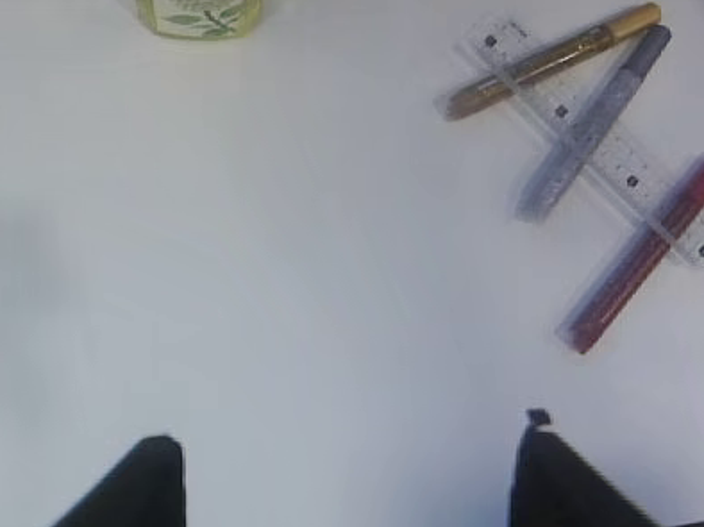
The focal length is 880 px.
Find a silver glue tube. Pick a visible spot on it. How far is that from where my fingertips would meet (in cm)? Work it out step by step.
Where the fingertips would meet: at (350, 497), depth ≈ 12.0 cm
Silver glue tube: at (556, 174), depth ≈ 44.5 cm
Forward = object depth − fingertip depth = 44.5 − 12.0 = 32.5 cm
Right of the fingertips ≈ 11.0 cm
Down from the fingertips ≈ -7.8 cm
Total distance = √(forward² + right² + down²) = √(32.5² + 11.0² + (-7.8)²) = 35.2 cm
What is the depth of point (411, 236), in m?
0.43
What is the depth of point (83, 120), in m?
0.42
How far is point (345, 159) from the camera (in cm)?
43.5
